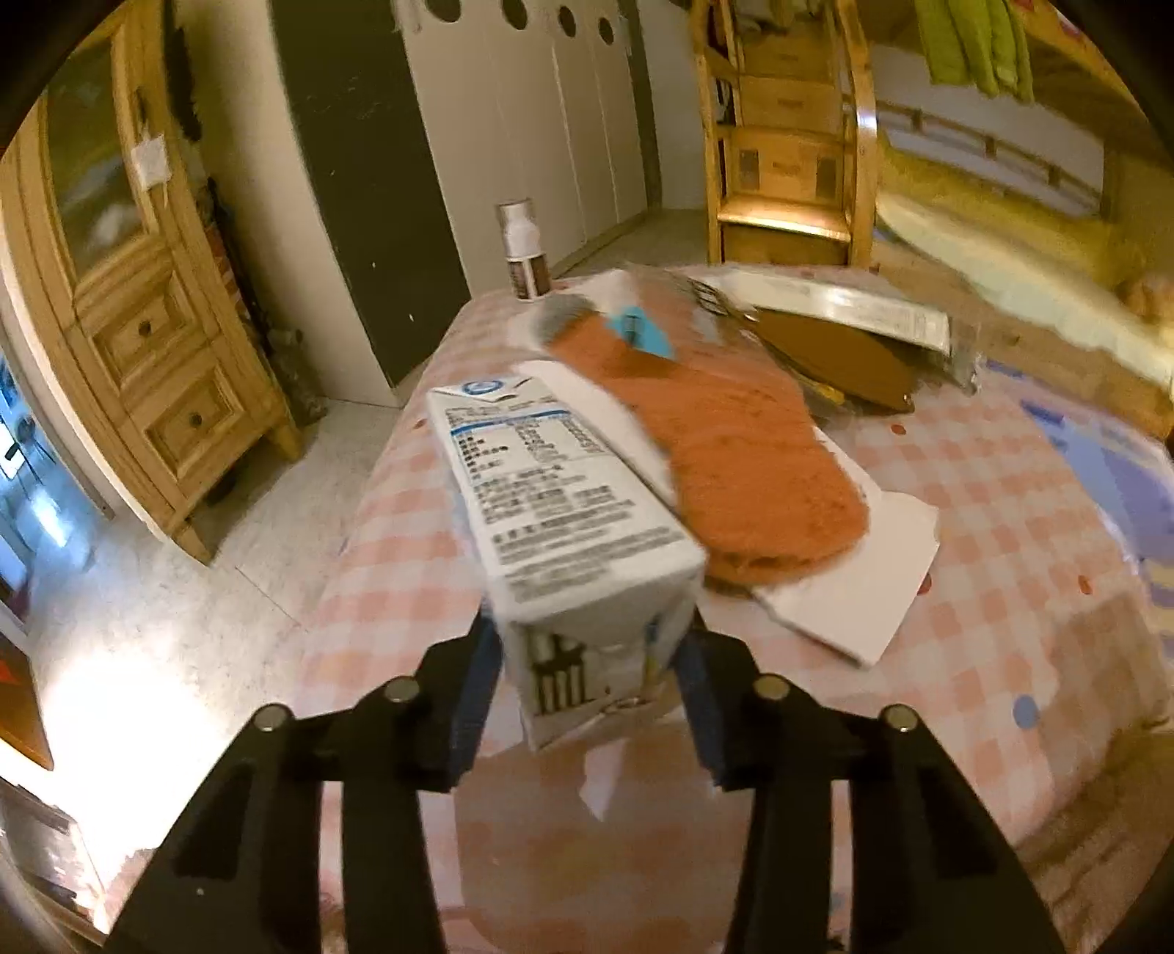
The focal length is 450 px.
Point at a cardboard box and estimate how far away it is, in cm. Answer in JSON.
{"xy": [593, 574], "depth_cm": 8.0}
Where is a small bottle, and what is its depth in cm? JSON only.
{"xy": [515, 216], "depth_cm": 32.3}
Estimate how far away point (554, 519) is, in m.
0.092
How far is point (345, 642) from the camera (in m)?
0.164
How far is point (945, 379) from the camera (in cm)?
22.5
